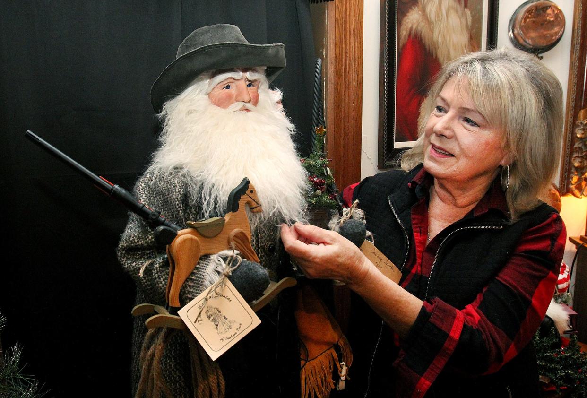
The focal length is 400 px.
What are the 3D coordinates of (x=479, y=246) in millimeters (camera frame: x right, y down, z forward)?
(466, 118, 994)

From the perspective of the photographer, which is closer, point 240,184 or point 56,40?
point 240,184

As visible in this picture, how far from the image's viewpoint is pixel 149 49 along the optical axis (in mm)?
1192

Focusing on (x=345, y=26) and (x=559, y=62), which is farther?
(x=559, y=62)

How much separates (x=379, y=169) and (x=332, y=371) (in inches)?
40.3

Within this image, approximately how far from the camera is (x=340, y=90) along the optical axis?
5.30 feet

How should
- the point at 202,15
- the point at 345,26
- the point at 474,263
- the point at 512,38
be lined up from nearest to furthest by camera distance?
1. the point at 474,263
2. the point at 202,15
3. the point at 345,26
4. the point at 512,38

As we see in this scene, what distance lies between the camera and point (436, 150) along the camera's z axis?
3.40ft

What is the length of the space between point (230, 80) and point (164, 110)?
0.20m

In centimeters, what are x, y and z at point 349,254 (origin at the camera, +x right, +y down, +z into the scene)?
(12, 12, 87)

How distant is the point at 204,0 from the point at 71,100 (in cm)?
52

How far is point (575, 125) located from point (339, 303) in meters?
1.62

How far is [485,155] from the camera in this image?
0.99m

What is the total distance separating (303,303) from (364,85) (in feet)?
3.55

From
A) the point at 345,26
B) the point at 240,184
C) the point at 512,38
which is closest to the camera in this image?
the point at 240,184

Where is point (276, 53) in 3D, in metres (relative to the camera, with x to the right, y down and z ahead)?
(-0.04, -0.36, 0.99)

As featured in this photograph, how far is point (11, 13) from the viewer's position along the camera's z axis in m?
1.01

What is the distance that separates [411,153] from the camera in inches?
49.9

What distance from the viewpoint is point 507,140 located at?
987 mm

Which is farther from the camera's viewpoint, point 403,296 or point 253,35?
point 253,35

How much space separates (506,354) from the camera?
37.2 inches

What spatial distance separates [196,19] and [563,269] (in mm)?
1933

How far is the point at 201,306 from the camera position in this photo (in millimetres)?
702
